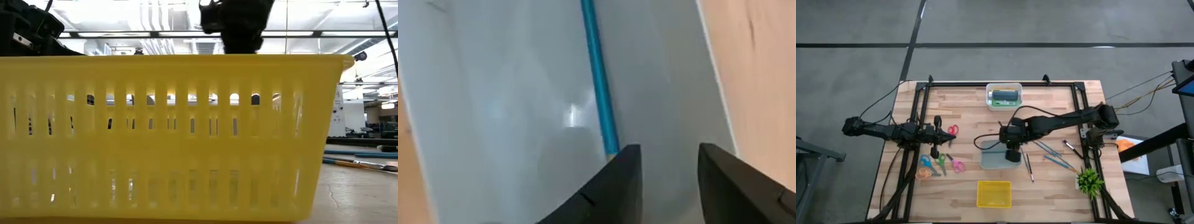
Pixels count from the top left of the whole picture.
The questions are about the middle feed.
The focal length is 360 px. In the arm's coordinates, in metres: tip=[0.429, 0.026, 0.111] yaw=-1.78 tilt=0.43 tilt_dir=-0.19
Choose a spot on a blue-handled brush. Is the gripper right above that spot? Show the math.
Blue-handled brush: pixel (597, 60)
Going straight down, the gripper lands at: (662, 149)
Error right in the picture: about -0.041 m
Error up in the picture: about 0.054 m
Picture right, in the arm's axes = (cos(yaw), sin(yaw)) = (cos(-1.78), sin(-1.78)) = (-0.208, -0.978)
Picture up, in the arm's axes = (-sin(yaw), cos(yaw)) = (0.978, -0.208)
Move = error right * picture right + error up * picture up = -0.041 * (-0.208, -0.978) + 0.054 * (0.978, -0.208) = (0.061, 0.029) m
New position = tip + move = (0.429, 0.026) + (0.061, 0.029) = (0.490, 0.055) m
Length of the move = sqrt(0.061^2 + 0.029^2) = 0.068 m
Lined up (within 0.02 m)? 0.068 >= 0.02, so no
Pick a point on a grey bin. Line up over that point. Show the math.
Grey bin: pixel (472, 149)
Going straight down, the gripper lands at: (662, 149)
Error right in the picture: about -0.111 m
Error up in the picture: about 0.000 m
Picture right, in the arm's axes = (cos(yaw), sin(yaw)) = (cos(-1.78), sin(-1.78)) = (-0.208, -0.978)
Picture up, in the arm's axes = (-sin(yaw), cos(yaw)) = (0.978, -0.208)
Move = error right * picture right + error up * picture up = -0.111 * (-0.208, -0.978) + 0.000 * (0.978, -0.208) = (0.023, 0.109) m
New position = tip + move = (0.429, 0.026) + (0.023, 0.109) = (0.452, 0.135) m
Length of the move = sqrt(0.023^2 + 0.109^2) = 0.111 m
Lined up before moving (within 0.02 m)? 0.111 >= 0.02, so no
